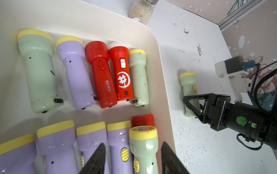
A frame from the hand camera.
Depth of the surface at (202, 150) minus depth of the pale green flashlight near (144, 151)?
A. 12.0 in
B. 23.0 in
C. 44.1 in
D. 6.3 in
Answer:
D. 6.3 in
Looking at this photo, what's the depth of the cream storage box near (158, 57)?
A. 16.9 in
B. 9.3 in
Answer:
B. 9.3 in
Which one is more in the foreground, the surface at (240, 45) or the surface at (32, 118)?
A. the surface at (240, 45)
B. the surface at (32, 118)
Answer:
B. the surface at (32, 118)
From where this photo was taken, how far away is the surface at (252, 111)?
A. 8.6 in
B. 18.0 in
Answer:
A. 8.6 in
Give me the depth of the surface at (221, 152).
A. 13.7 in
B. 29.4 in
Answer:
A. 13.7 in
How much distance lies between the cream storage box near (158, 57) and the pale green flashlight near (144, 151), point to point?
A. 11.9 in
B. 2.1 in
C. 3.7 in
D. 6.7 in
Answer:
D. 6.7 in
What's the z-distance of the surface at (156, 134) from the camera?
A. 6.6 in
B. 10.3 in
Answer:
A. 6.6 in
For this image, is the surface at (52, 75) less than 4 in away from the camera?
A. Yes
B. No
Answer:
B. No
